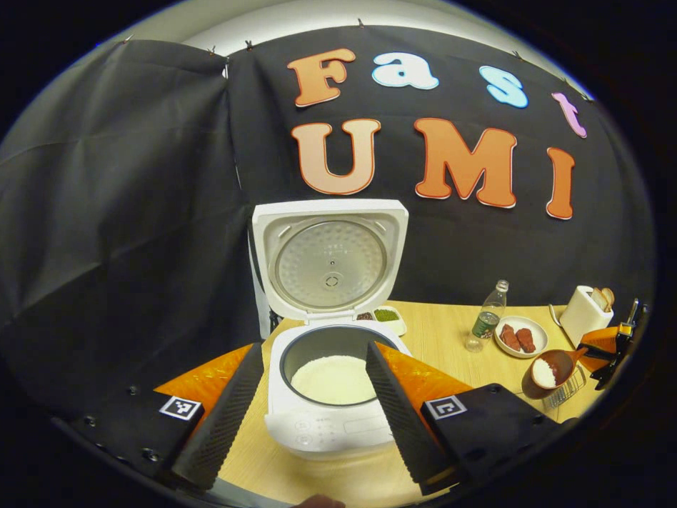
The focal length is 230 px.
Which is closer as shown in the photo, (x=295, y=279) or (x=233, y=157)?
(x=295, y=279)

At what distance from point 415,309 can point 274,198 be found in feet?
2.45

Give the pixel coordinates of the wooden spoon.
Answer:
[558, 365]

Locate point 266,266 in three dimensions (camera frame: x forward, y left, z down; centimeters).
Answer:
(35.3, 11.5, 2.3)

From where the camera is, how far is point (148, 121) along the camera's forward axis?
39.9 cm

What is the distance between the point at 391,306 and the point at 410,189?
432 mm

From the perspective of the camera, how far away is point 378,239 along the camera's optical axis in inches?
14.11

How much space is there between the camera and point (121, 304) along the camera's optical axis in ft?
1.28

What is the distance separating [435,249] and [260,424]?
738mm

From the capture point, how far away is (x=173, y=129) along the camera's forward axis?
508mm

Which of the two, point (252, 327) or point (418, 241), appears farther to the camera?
point (252, 327)

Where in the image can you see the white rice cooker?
(327, 424)

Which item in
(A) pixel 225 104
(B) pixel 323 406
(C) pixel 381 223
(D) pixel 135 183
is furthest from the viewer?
(A) pixel 225 104

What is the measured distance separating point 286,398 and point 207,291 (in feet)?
2.25

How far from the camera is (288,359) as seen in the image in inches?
14.00

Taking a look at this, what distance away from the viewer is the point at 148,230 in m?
0.49

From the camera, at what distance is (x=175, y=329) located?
59.8 centimetres

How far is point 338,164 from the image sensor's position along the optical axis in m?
0.76

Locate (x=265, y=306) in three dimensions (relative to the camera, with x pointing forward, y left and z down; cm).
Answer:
(121.0, 41.0, 34.1)
